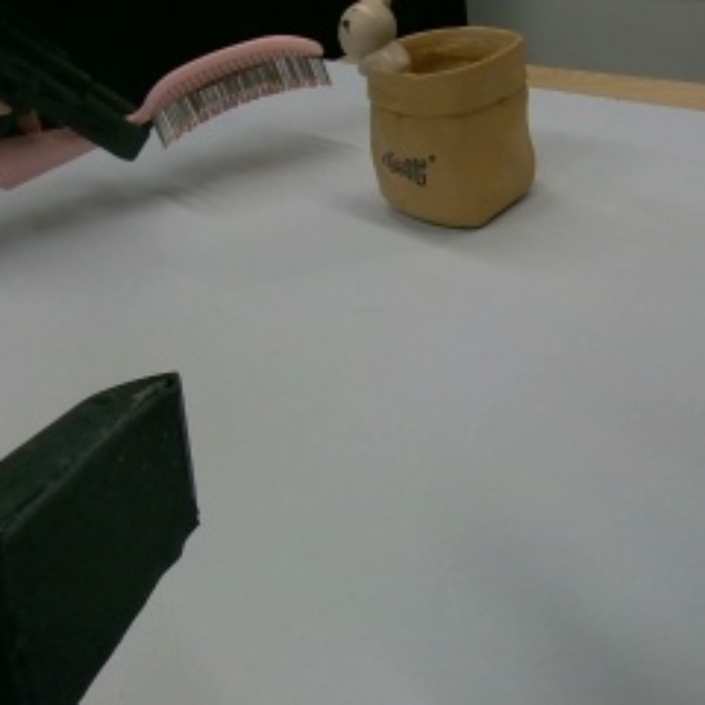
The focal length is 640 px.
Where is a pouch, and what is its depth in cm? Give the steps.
Location: (456, 133)
Endpoints: (370, 132), (525, 124)
Apparent span = sqrt((525 - 370)**2 + (132 - 124)**2) = 155 px
Actual span ~ 7.5 cm
Distance from the camera = focal length * actual span / apparent span = 640 * 7.5 / 155 = 31.0 cm
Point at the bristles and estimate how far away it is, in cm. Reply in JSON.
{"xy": [239, 86], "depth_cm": 39.0}
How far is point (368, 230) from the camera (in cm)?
33.7
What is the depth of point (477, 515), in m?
0.186
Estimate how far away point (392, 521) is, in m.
0.190
